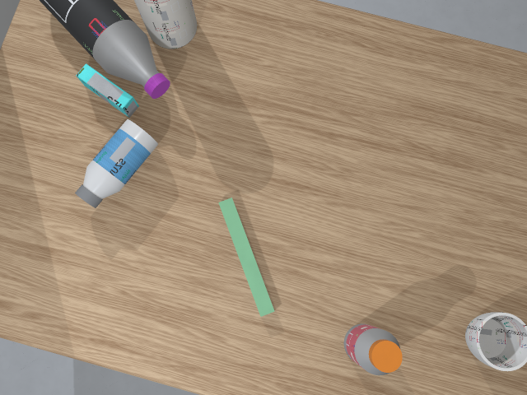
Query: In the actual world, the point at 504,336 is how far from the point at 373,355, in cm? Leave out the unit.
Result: 20.9
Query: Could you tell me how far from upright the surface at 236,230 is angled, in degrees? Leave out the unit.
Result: 90
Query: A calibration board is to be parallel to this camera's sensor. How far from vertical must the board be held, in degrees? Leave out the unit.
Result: 79
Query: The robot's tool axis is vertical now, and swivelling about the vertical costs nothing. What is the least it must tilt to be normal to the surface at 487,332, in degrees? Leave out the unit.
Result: 0
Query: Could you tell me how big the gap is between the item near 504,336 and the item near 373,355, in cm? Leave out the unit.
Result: 9.3
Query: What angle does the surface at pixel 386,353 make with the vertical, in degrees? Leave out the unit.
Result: 90
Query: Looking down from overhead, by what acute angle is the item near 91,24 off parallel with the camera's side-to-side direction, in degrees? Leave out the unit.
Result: 47
